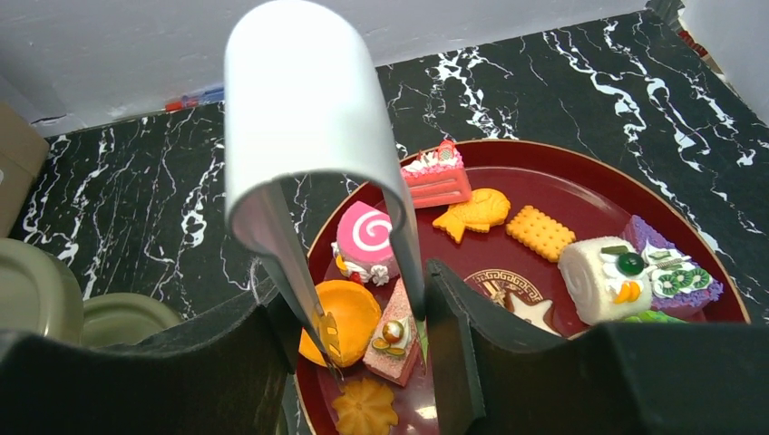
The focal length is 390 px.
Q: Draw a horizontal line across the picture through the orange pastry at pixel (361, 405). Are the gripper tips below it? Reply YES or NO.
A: NO.
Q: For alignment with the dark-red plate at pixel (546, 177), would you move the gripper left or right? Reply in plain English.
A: To line up with the dark-red plate at pixel (546, 177), the gripper must shift right.
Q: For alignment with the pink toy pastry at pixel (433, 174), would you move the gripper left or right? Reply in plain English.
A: To line up with the pink toy pastry at pixel (433, 174), the gripper must shift right.
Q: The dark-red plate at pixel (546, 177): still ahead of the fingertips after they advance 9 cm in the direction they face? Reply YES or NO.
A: YES
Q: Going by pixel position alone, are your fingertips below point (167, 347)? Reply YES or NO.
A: NO.
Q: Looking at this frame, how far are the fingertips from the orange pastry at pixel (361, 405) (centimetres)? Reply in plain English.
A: Straight-line range from the fingertips to the orange pastry at pixel (361, 405): 15.3 cm.
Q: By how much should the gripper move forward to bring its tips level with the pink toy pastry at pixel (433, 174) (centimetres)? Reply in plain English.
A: The fingertips would draw even with the pink toy pastry at pixel (433, 174) after a forward move of 14.9 cm.
